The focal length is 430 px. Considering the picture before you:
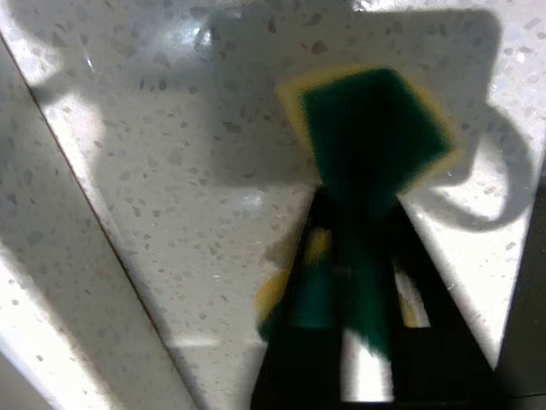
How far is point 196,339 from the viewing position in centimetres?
20.0

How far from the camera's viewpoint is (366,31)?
0.121m

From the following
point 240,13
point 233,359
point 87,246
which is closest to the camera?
point 240,13

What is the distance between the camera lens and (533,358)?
263mm

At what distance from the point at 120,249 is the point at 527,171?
15.2cm

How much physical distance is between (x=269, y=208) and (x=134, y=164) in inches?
1.88

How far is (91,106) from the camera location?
139 millimetres

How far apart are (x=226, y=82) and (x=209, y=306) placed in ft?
0.322

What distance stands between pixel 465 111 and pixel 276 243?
8.1 centimetres

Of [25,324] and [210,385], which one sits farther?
[210,385]

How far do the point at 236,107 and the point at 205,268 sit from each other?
2.72 inches

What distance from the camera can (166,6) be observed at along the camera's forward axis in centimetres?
12.1

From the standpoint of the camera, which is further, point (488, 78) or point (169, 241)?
point (169, 241)

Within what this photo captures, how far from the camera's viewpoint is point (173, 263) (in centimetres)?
17.4

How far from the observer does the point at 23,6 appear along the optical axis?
12.3 cm

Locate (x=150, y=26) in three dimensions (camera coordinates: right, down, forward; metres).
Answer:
(-0.033, -0.049, 0.124)

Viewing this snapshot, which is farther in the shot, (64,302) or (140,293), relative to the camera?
(140,293)

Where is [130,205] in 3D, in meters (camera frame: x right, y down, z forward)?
(-0.050, 0.000, 0.159)

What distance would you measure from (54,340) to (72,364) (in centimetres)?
1.2

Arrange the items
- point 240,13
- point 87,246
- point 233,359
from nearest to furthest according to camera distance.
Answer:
1. point 240,13
2. point 87,246
3. point 233,359

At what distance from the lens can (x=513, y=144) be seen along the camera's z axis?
138mm

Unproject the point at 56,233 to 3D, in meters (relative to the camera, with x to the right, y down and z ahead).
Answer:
(-0.067, 0.009, 0.143)

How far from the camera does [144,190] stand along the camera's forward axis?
0.510ft
